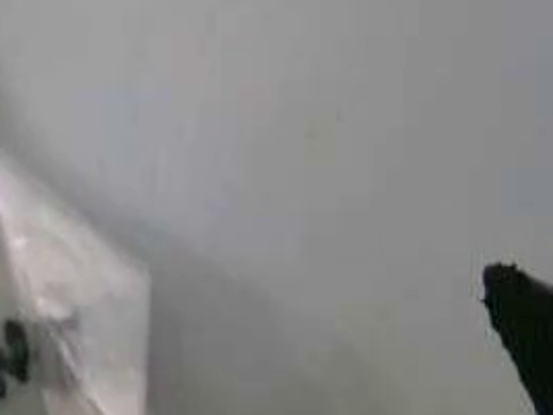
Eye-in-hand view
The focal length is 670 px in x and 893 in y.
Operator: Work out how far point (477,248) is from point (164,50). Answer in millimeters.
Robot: About 223 mm apart.
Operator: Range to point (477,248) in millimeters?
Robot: Looks like 463 mm.
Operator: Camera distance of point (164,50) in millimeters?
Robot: Somewhere near 438 mm.
